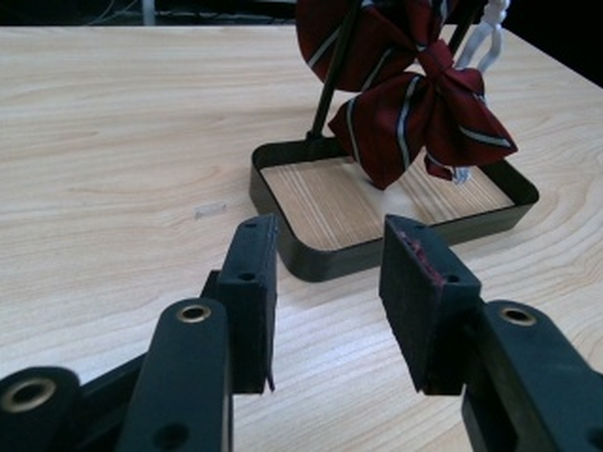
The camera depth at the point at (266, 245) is 8.9 cm.
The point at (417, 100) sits 24.2 cm from the camera.
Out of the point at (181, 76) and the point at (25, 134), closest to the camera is the point at (25, 134).
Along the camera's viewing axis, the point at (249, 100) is 36.5 cm out.
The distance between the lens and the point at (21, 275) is 21.1 cm.
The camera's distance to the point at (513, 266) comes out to 28.7 cm.
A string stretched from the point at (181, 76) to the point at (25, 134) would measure 14.4 cm.
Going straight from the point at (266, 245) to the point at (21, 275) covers 18.7 cm.
